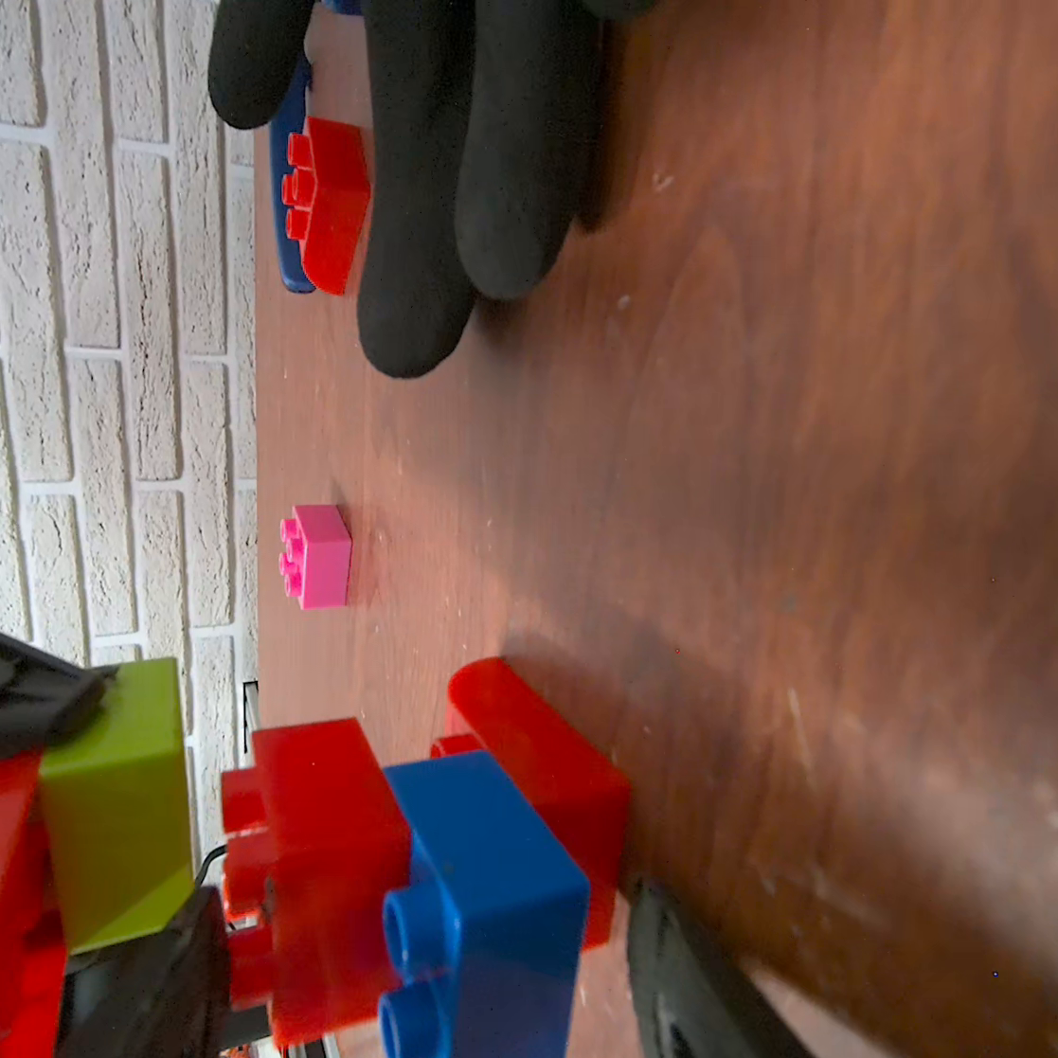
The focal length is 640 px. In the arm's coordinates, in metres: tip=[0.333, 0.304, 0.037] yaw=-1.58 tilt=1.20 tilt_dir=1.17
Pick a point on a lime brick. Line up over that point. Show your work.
Lime brick: pixel (120, 797)
Going straight down, the gripper lands at: (440, 922)
Gap right in the image ≈ -0.023 m
Gap up in the image ≈ 0.016 m
Image right, in the arm's axes = (cos(yaw), sin(yaw)) = (cos(-1.58), sin(-1.58)) = (-0.009, -1.000)
Image up, in the arm's axes = (-sin(yaw), cos(yaw)) = (1.000, -0.009)
Move = gap right × image right + gap up × image up = -0.023 × (-0.009, -1.000) + 0.016 × (1.000, -0.009) = (0.016, 0.023) m
New position = tip + move = (0.333, 0.304) + (0.016, 0.023) = (0.349, 0.327) m
Length of the move = √(0.016² + 0.023²) = 0.028 m
Lined up before the move (within 0.02 m)? 0.028 ≥ 0.02, so no
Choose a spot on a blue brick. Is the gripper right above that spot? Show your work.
Blue brick: pixel (483, 915)
Going straight down, the gripper lands at: (440, 922)
Gap right in the image ≈ 0.016 m
Gap up in the image ≈ 0.011 m
Image right, in the arm's axes = (cos(yaw), sin(yaw)) = (cos(-1.58), sin(-1.58)) = (-0.009, -1.000)
Image up, in the arm's axes = (-sin(yaw), cos(yaw)) = (1.000, -0.009)
Move = gap right × image right + gap up × image up = 0.016 × (-0.009, -1.000) + 0.011 × (1.000, -0.009) = (0.011, -0.016) m
New position = tip + move = (0.333, 0.304) + (0.011, -0.016) = (0.344, 0.288) m
Length of the move = √(0.011² + (-0.016)²) = 0.019 m
Lined up (within 0.02 m)? 0.019 < 0.02, so yes
